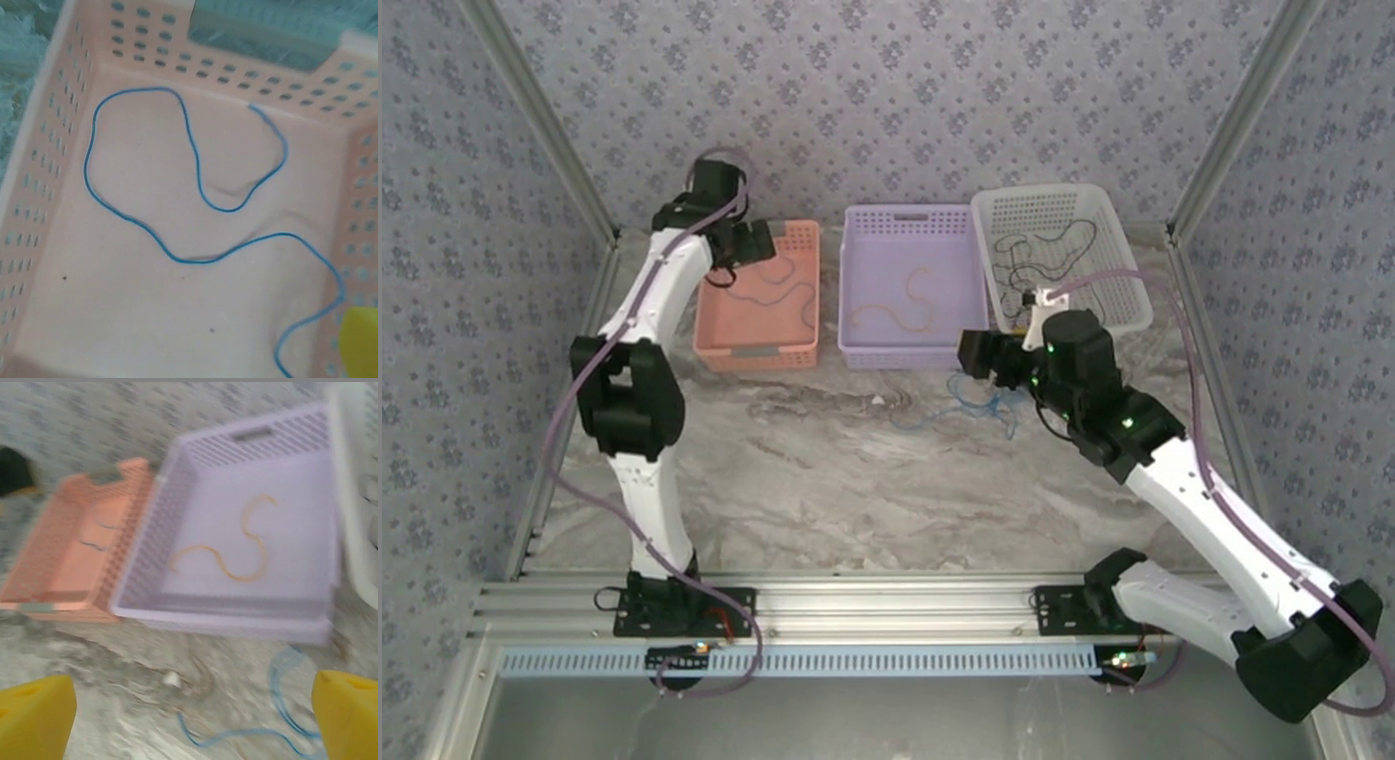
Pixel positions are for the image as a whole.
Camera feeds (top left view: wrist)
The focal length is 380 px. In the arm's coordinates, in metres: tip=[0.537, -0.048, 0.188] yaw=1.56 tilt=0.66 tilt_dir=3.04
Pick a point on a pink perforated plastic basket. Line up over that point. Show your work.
Pink perforated plastic basket: at (38, 243)
Going straight down, the gripper lands at: (133, 289)
Error right in the picture: about -0.060 m
Error up in the picture: about 0.029 m
Picture right, in the arm's axes = (cos(yaw), sin(yaw)) = (cos(1.56), sin(1.56)) = (0.011, 1.000)
Picture up, in the arm's axes = (-sin(yaw), cos(yaw)) = (-1.000, 0.011)
Move = error right * picture right + error up * picture up = -0.060 * (0.011, 1.000) + 0.029 * (-1.000, 0.011) = (-0.030, -0.060) m
Target = tip + move = (0.537, -0.048) + (-0.030, -0.060) = (0.507, -0.108) m
Length of the move = sqrt((-0.030)^2 + (-0.060)^2) = 0.067 m
Lined up before the move (within 0.02 m)? 0.067 >= 0.02, so no
